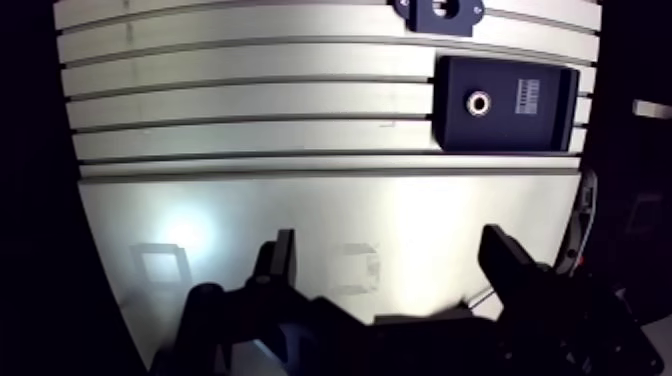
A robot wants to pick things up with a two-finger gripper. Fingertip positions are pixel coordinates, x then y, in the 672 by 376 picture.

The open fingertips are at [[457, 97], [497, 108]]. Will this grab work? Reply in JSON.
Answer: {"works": true}

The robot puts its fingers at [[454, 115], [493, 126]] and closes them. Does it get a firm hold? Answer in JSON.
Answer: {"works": false, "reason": "slips"}

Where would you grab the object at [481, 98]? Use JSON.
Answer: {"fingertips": [[468, 122], [485, 84]]}

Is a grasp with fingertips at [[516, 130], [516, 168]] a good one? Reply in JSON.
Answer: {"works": true}

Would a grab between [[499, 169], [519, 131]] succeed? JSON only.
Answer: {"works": true}

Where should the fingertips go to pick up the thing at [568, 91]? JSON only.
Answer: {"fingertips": [[501, 160], [504, 139]]}

